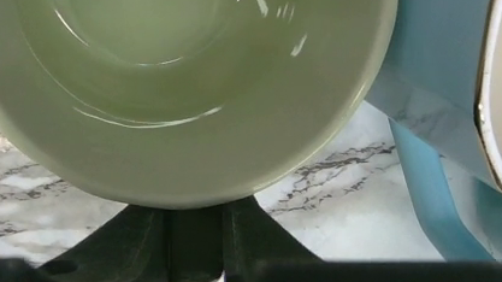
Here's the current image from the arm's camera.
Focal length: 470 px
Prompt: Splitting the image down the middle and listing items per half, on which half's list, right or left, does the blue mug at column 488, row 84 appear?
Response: right

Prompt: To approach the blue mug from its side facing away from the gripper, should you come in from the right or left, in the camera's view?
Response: right

